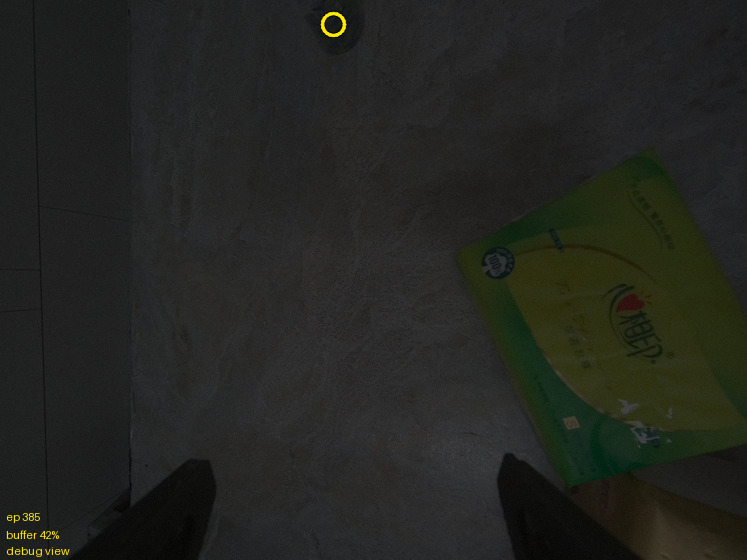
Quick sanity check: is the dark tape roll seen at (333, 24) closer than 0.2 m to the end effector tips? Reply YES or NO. NO
